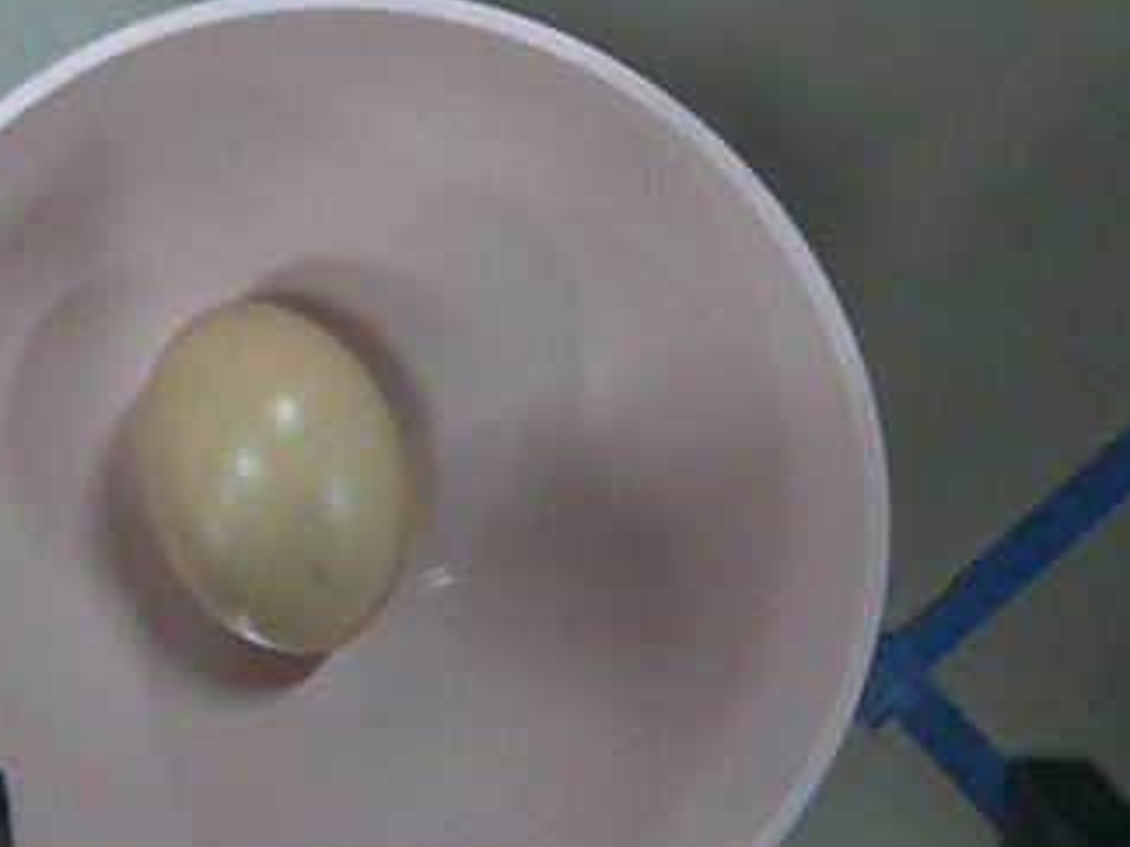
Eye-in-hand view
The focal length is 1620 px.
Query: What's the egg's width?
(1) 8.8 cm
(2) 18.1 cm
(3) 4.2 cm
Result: 3
